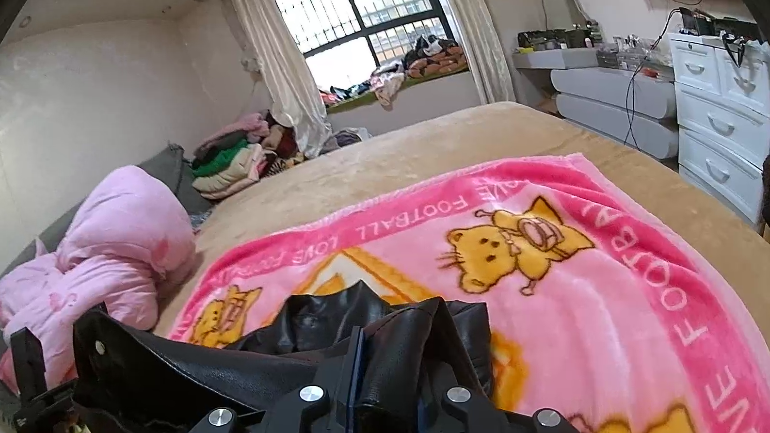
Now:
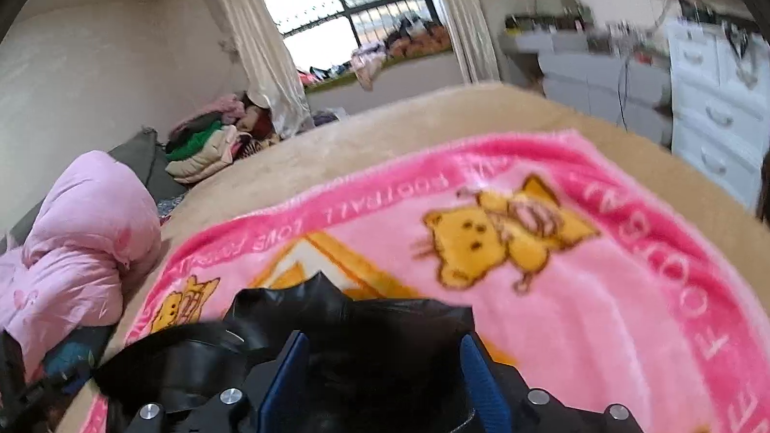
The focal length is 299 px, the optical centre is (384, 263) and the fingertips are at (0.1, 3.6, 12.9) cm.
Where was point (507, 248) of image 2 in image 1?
[516, 259]
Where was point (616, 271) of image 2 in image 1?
[605, 275]
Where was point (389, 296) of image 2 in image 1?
[419, 300]
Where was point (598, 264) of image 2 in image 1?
[590, 270]
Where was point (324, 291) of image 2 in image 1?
[366, 297]
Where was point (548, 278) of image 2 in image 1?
[548, 282]
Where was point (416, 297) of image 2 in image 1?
[443, 300]
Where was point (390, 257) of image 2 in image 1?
[419, 268]
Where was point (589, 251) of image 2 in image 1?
[584, 260]
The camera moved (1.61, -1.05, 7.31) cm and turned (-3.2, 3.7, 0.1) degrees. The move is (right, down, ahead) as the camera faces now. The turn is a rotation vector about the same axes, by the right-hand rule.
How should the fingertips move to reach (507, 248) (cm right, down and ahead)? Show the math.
Match in image 1: (516, 259)
Lens distortion: too large to triangulate
Estimated depth ≈ 31.6 cm
Right of the camera ≈ 14.0 cm
Down from the camera ≈ -1.8 cm
Offset = (right, down, depth) - fingertips = (14.0, -1.8, 31.6) - (0.1, 3.6, 12.9) = (13.9, -5.4, 18.7) cm
Would closing now pinch that exact spot? no
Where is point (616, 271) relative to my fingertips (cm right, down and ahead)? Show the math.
Match in image 1: (605, 275)
Lens distortion: large, but it has little effect on this depth
Without the rotation = (605, 275) rotated by (3.2, -3.7, -0.1) degrees = (576, 258)
Disparity in x = 576 - 616 = -40 px
Pixels from centre = 576 - 384 = 192 px
Depth = (focal length × move right - pixels from centre × move ahead) / disparity = (299 × 1.61 - 192 × 7.31) / (-40) = (481.39 - 1403.52) / (-40) = -922.13 / (-40) = 23.1 cm
Right of the camera ≈ 23.1 cm
Down from the camera ≈ 0.8 cm
Offset = (right, down, depth) - fingertips = (23.1, 0.8, 23.1) - (0.1, 3.6, 12.9) = (23.0, -2.8, 10.2) cm
Would closing now pinch that exact spot? no
